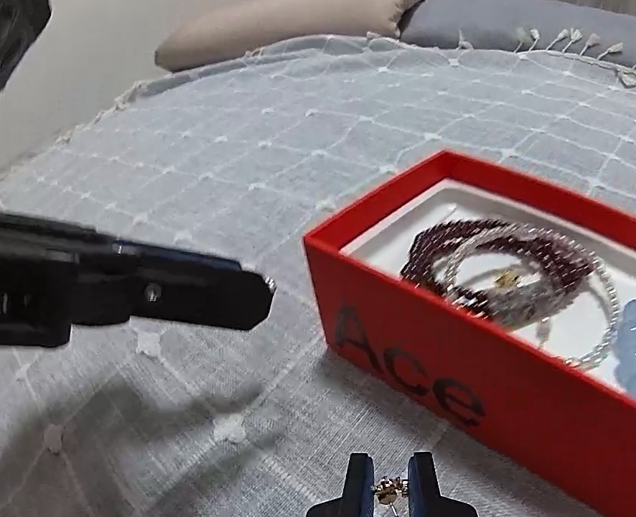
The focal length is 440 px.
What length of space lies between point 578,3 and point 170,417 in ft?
7.491

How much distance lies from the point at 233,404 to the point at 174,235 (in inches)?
6.36

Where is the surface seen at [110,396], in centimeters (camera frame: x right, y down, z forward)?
(-10.4, 6.1, 19.4)

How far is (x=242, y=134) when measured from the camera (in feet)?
1.488

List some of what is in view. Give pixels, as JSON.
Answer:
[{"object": "small gold-toned earring", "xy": [388, 488]}]

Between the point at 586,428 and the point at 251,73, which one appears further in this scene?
the point at 251,73

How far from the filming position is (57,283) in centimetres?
7.3

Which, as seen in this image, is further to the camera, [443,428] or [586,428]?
[443,428]

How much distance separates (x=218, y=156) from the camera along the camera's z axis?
417 millimetres

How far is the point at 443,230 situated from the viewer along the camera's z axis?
0.598ft

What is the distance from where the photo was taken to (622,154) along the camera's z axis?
31.5 centimetres

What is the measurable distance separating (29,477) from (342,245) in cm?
18.3

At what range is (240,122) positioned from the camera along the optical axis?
490 millimetres

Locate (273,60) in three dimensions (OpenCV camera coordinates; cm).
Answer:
(-8.9, -35.1, 72.9)

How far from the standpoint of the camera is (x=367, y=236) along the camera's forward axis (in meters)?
0.178

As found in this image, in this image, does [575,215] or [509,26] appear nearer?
[575,215]

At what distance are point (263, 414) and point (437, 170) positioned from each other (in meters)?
0.133

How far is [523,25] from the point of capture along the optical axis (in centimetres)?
60.1
